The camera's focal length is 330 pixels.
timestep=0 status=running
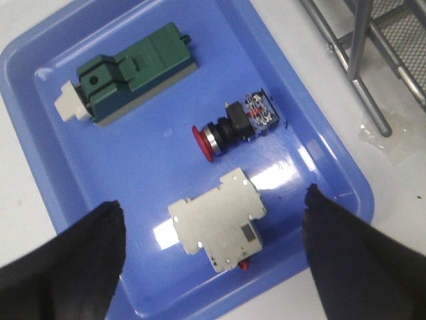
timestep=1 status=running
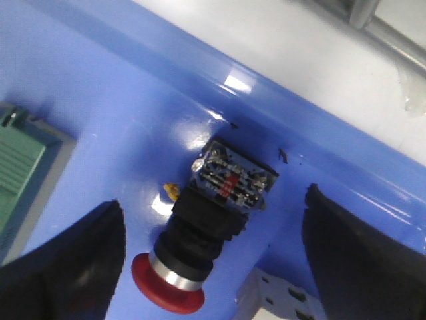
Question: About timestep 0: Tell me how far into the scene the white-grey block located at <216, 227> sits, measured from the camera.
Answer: 11 inches

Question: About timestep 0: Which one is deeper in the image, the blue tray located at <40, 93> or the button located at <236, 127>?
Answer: the blue tray

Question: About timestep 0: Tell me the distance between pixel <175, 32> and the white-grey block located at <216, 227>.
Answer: 7 inches

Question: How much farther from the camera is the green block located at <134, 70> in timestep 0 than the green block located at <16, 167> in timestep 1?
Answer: 7 inches

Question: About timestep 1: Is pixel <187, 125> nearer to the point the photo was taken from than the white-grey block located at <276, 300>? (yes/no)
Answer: no

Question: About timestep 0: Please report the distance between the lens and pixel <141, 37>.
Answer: 14 inches

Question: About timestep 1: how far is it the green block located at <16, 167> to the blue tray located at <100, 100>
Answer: 2 inches

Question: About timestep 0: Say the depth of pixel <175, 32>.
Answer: 12 inches

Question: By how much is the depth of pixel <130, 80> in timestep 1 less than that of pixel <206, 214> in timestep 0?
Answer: 4 inches

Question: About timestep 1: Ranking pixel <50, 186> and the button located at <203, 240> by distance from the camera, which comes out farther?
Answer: pixel <50, 186>

